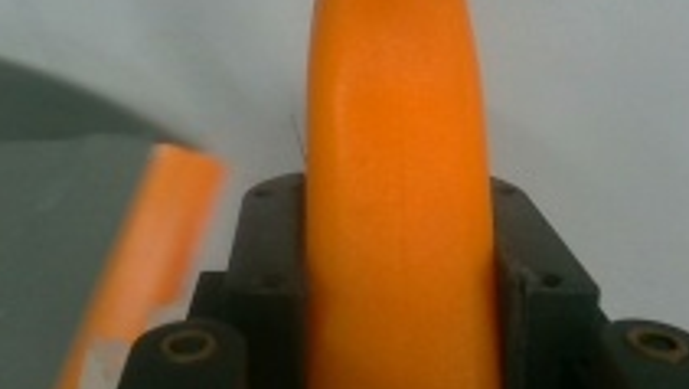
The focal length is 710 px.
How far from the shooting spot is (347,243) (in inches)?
3.40

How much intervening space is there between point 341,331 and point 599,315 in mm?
29

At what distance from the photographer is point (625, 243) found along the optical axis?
16.1 cm

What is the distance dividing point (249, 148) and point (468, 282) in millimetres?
101

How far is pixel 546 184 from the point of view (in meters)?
0.167

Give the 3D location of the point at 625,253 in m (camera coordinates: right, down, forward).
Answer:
(0.062, 0.013, 0.160)

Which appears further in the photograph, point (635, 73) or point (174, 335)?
point (635, 73)

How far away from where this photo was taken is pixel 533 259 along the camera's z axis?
84 millimetres

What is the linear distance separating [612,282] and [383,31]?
9.2cm

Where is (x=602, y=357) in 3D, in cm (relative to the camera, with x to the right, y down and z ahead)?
(2.6, 1.6, 7.2)

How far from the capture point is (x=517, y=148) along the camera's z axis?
6.72 inches

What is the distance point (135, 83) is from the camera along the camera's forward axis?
185mm

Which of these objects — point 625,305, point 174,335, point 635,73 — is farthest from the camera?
point 635,73

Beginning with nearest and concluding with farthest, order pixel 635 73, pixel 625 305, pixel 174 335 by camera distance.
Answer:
1. pixel 174 335
2. pixel 625 305
3. pixel 635 73

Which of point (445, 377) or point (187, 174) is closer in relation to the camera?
point (445, 377)

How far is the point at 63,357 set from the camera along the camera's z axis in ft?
0.526

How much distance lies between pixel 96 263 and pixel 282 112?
0.058 m

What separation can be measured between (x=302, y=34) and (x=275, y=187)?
85 mm

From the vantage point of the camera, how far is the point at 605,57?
178 millimetres

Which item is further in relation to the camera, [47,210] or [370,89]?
[47,210]

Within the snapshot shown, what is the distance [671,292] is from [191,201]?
11.1 centimetres

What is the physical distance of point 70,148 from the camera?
0.179 metres

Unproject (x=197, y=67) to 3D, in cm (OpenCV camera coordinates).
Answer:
(-3.9, -3.4, 18.5)
